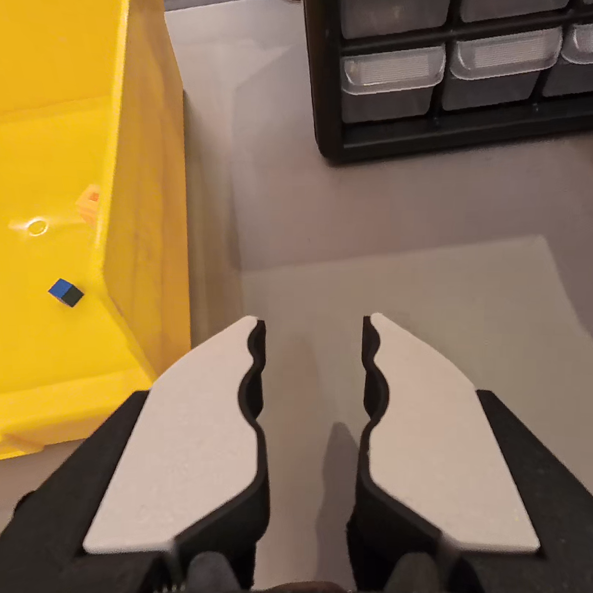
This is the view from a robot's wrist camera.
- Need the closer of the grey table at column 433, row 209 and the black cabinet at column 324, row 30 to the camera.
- the black cabinet
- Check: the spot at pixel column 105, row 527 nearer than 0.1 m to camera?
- yep
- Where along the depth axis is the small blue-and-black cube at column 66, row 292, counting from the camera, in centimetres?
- 22.8 cm
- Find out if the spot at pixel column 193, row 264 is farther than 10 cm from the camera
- yep
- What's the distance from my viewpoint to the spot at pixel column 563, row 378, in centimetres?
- 17.6 cm
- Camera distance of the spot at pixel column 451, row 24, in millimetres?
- 216 mm
